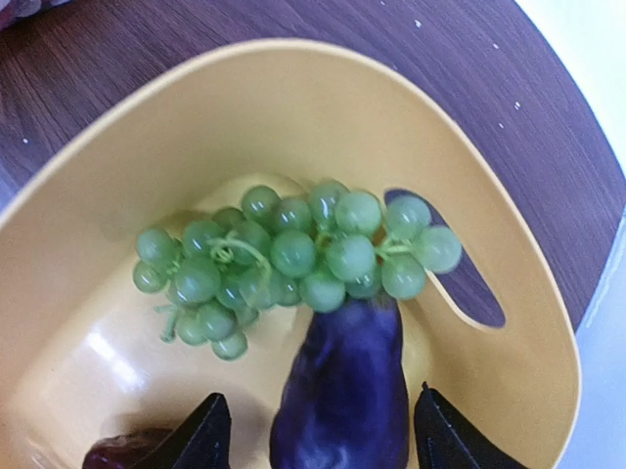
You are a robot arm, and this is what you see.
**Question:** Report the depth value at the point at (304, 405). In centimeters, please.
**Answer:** about 13.1 centimeters

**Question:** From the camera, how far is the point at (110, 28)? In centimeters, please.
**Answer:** about 16.0 centimeters

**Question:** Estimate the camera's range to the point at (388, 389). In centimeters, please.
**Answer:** about 12.7 centimeters

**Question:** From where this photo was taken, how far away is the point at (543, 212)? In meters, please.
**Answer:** about 0.245 meters

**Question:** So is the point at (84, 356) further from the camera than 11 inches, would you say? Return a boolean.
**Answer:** false

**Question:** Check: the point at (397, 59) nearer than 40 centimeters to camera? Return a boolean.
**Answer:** true

